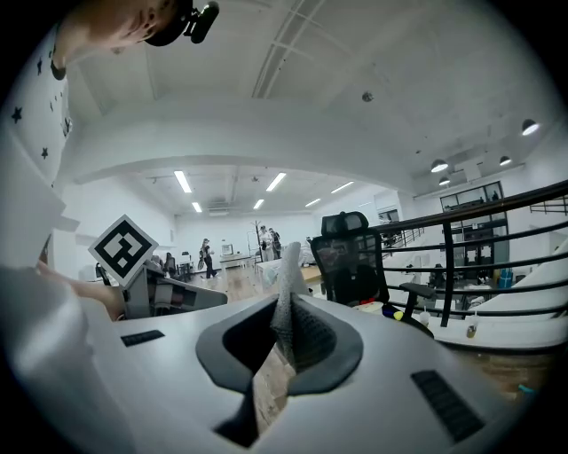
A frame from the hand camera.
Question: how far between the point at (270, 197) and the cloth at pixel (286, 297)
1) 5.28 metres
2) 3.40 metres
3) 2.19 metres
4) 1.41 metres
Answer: 1)

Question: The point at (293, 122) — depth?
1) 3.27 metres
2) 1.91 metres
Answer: 2)

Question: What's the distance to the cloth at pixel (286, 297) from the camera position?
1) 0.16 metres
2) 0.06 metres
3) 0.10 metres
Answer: 3)

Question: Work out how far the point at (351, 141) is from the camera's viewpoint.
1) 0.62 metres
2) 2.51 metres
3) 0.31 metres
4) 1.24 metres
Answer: 2)

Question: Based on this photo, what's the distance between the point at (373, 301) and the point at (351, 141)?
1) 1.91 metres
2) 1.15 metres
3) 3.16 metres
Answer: 3)

